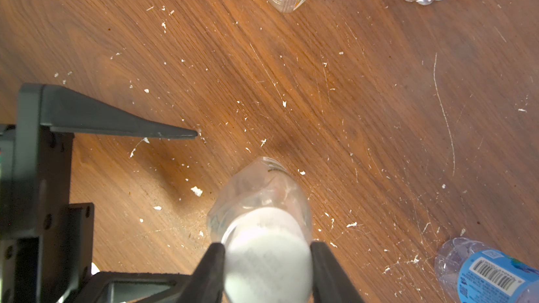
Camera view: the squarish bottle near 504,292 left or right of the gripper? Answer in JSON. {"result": "right"}
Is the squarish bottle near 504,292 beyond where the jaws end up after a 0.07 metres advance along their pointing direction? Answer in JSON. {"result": false}
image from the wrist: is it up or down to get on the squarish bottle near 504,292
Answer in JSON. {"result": "down"}
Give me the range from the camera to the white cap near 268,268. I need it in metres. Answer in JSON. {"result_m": 0.086}
